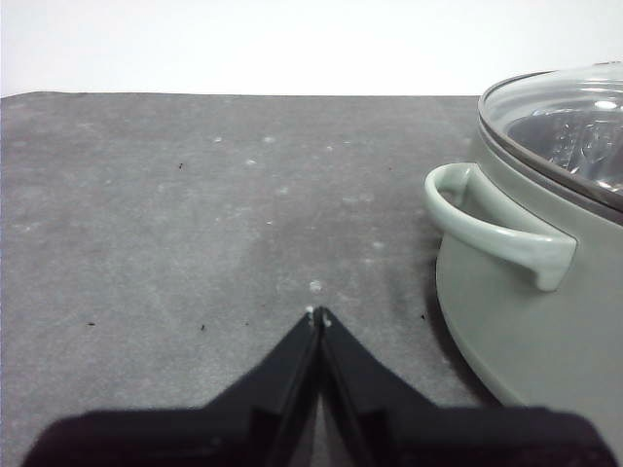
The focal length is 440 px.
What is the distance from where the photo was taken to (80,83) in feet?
2.347

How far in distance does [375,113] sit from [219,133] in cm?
23.3

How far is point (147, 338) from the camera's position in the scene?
284mm

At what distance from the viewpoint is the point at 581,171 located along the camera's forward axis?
0.997ft

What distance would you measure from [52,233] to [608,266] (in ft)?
1.317

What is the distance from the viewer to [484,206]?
8.04 inches

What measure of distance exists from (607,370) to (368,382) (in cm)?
13.0

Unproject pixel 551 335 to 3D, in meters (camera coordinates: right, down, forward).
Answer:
(0.096, 0.042, 0.184)

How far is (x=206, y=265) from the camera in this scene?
1.140ft

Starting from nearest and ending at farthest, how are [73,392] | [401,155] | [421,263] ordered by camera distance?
[73,392] < [421,263] < [401,155]

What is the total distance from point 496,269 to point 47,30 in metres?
0.756

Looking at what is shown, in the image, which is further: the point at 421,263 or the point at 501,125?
the point at 421,263

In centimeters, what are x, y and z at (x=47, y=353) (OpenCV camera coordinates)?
(-16.6, 7.3, 27.2)

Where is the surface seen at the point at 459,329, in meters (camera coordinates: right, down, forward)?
(0.077, 0.052, 0.243)

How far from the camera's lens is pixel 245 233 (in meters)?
0.388

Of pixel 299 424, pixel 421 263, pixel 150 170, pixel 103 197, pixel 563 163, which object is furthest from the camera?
pixel 150 170

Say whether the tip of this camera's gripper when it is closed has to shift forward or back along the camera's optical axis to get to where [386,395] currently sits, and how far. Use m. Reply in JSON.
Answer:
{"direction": "back", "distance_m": 0.051}

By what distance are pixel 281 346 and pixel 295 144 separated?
0.474 meters

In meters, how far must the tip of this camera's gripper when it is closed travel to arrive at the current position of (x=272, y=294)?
0.191

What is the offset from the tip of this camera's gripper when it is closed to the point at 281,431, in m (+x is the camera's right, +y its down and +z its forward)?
(-0.006, 0.007, -0.058)

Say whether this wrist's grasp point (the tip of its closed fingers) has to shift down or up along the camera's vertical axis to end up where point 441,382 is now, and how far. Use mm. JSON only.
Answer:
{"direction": "down", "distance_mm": 60}

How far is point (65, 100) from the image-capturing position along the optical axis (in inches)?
27.12

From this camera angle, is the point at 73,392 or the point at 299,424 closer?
the point at 299,424

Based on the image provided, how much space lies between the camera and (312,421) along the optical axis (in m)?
0.117

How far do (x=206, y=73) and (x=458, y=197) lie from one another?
0.594 metres

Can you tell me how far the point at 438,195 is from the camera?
0.629 feet

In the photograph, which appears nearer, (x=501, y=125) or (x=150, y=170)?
(x=501, y=125)
